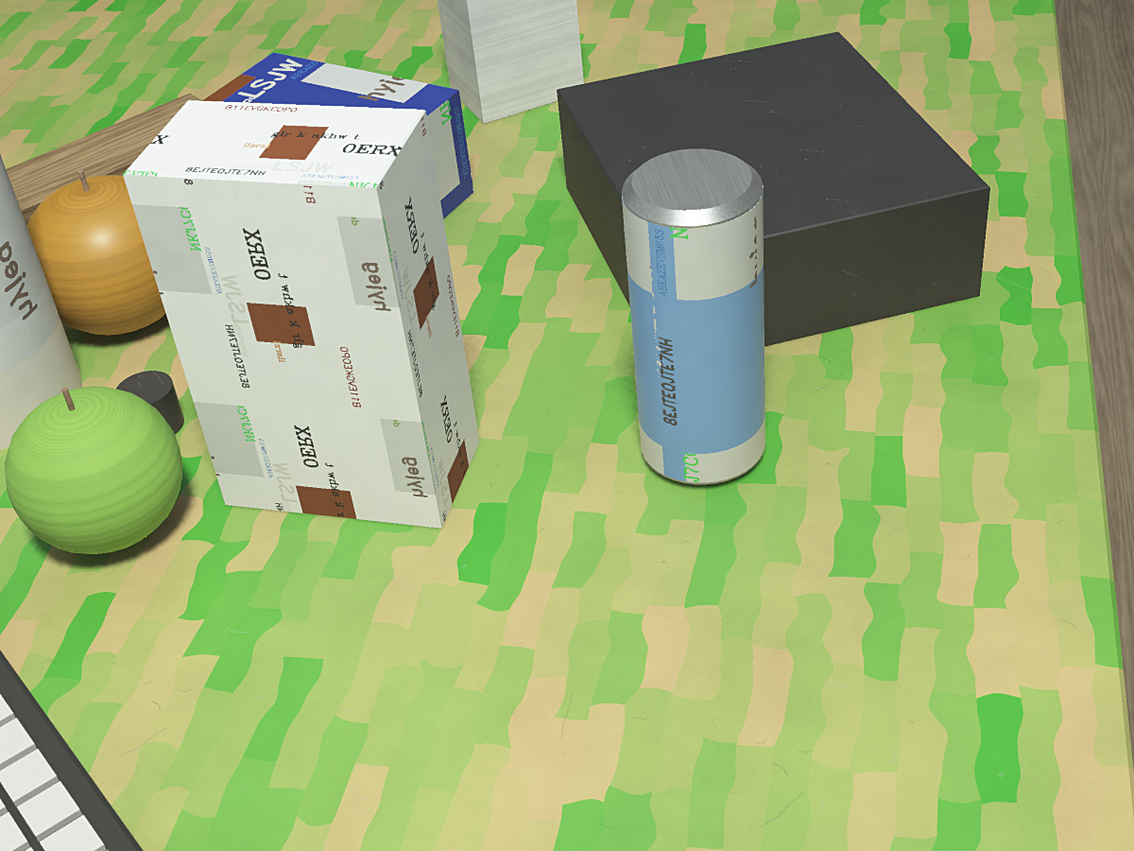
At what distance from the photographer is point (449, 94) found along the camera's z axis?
801 millimetres

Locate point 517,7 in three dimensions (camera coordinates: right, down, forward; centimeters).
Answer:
(-2.8, -23.7, 87.1)

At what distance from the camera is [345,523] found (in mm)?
645

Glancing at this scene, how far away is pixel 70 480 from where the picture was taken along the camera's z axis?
601 millimetres

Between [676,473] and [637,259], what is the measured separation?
0.333 feet

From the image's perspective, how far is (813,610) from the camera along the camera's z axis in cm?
58.3

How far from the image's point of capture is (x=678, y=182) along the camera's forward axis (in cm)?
57.5

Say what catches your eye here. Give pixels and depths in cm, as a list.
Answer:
- box (312, 305): 57.5 cm

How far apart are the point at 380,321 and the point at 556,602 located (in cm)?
12.9

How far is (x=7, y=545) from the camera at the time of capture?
65.3 centimetres

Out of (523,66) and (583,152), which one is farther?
(523,66)

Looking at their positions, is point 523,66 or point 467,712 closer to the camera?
point 467,712

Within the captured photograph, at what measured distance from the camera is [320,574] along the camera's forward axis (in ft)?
2.042

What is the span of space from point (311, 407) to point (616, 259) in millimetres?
204

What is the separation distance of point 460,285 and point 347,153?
226 mm

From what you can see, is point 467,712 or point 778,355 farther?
point 778,355

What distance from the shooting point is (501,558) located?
2.035ft

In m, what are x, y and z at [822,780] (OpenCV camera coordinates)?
(0.087, 0.121, 0.523)
